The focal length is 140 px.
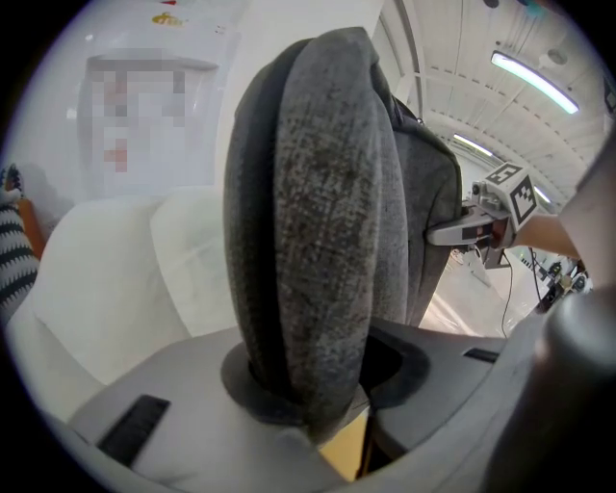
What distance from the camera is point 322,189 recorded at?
0.168 feet

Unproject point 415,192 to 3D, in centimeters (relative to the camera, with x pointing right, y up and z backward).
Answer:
(13.8, 6.9, -16.8)

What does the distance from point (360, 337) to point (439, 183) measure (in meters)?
0.225

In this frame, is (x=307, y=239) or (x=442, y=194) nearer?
(x=307, y=239)

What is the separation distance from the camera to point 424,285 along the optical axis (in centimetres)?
19.5

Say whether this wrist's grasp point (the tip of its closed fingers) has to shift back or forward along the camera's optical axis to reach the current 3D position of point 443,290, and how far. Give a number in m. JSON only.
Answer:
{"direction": "forward", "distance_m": 0.725}

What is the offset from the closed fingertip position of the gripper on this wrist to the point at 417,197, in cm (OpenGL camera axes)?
(13.4, 11.5, -6.0)

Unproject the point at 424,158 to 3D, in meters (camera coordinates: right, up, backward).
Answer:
(0.149, 0.114, -0.150)

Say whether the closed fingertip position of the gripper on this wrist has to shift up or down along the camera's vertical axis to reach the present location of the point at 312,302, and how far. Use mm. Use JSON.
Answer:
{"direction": "up", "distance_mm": 30}

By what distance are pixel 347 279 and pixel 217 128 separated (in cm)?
35.5

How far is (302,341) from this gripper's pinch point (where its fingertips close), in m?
0.058

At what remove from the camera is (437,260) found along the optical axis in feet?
0.626

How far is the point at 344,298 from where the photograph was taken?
0.176 ft

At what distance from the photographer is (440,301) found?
2.487 feet

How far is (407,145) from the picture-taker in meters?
0.147

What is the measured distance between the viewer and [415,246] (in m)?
0.189

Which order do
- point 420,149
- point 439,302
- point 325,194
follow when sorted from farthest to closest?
point 439,302 → point 420,149 → point 325,194

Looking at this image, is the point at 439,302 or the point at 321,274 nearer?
the point at 321,274

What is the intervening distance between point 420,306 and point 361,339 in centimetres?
22.4

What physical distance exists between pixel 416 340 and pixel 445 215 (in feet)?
0.653

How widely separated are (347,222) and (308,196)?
0.017 metres

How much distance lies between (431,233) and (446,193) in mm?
63

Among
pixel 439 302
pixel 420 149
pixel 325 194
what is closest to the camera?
pixel 325 194

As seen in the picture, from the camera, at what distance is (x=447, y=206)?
0.161 metres

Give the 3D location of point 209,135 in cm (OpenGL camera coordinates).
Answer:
(-20.5, 21.2, -20.9)

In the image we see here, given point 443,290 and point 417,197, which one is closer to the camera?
point 417,197

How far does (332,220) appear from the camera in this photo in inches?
2.05
